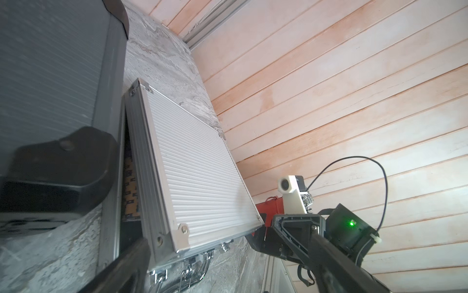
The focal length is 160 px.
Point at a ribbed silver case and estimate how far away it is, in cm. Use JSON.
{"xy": [199, 210], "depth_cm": 18.1}
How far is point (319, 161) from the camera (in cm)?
53.7
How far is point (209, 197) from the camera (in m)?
0.215
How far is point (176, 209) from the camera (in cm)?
15.5
